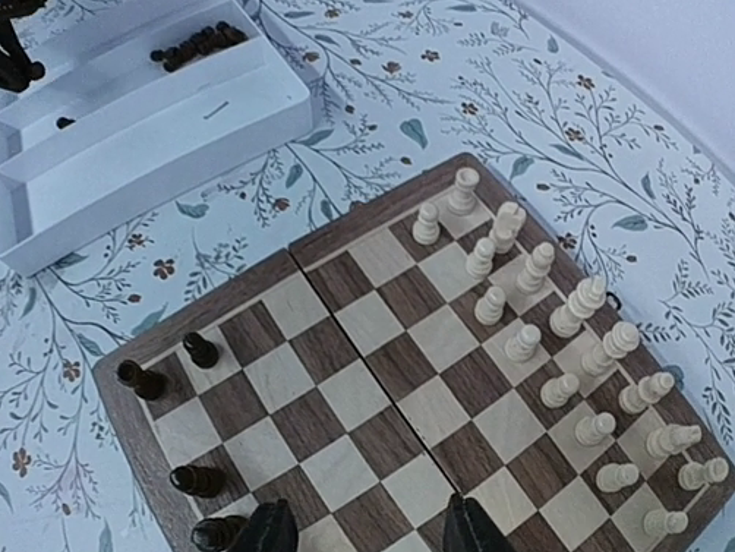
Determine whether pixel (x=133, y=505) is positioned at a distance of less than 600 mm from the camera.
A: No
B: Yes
B
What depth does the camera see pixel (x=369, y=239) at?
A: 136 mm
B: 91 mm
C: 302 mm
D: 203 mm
C
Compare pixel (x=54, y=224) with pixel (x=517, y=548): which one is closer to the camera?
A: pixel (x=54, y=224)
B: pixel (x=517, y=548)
B
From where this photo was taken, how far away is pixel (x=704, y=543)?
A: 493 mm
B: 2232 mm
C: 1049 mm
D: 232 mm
D
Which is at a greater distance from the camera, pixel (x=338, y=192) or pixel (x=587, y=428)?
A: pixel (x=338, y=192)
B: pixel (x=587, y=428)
A
